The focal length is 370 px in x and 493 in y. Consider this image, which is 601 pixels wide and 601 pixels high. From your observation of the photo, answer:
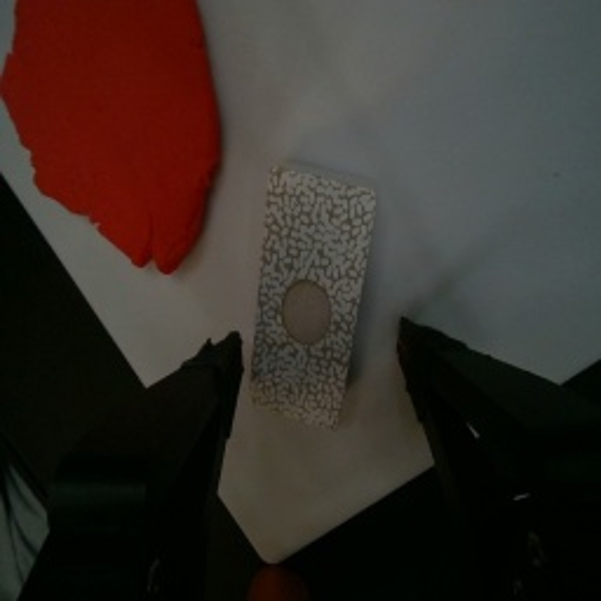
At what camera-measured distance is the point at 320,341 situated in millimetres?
136

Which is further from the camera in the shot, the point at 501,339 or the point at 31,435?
the point at 31,435

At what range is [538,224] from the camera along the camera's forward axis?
12.6 cm

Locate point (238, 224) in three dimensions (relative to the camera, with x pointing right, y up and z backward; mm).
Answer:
(-25, 23, -150)

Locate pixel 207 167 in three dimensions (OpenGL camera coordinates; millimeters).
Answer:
(-35, 38, -141)

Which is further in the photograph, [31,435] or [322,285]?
[31,435]

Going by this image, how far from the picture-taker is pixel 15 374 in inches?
7.69

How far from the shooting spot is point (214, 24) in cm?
13.6

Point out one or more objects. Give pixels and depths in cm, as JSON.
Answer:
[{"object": "speckled white rice block", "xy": [308, 294], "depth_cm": 13.3}]

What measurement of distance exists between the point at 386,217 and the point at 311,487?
97mm

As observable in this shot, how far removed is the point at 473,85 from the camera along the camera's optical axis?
4.82 inches

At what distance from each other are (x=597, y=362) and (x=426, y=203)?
0.244 feet

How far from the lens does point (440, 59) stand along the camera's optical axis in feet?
0.402

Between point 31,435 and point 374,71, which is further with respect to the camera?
point 31,435

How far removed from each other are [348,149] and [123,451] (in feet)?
0.338

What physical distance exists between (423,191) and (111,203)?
0.407 ft

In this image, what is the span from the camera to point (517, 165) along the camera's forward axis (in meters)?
0.124

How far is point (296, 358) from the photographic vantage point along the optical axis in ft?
0.459
